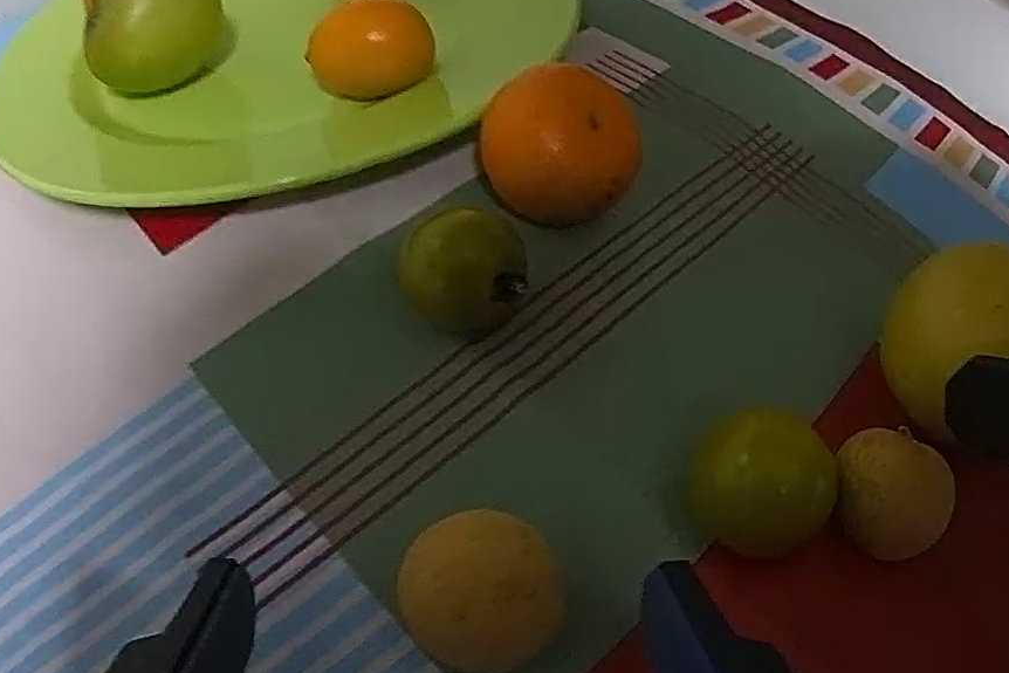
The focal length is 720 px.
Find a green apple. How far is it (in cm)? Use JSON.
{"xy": [153, 22], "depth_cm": 19.3}
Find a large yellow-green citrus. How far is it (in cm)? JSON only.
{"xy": [981, 328], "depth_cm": 11.7}
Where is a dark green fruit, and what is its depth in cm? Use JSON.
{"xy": [462, 268], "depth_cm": 15.0}
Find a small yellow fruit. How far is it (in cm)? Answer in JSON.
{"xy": [896, 493], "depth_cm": 11.8}
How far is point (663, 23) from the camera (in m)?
0.248
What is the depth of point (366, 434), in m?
0.153
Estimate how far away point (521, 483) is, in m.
0.146
